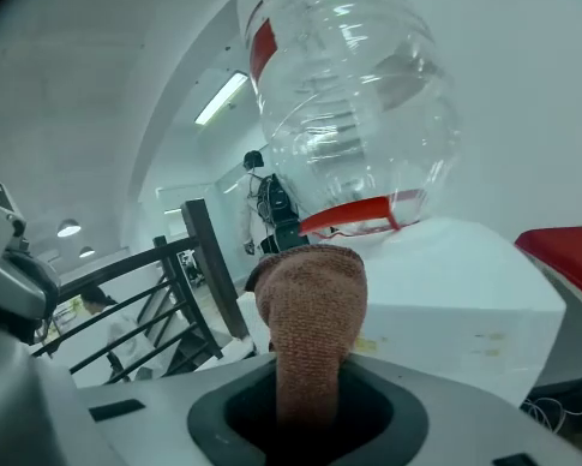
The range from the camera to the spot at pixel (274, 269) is 9.3 centimeters.
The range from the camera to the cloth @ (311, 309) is 6.9 centimeters.
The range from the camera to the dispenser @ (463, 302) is 6.7 centimeters.
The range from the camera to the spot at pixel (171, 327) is 198.6 centimeters.
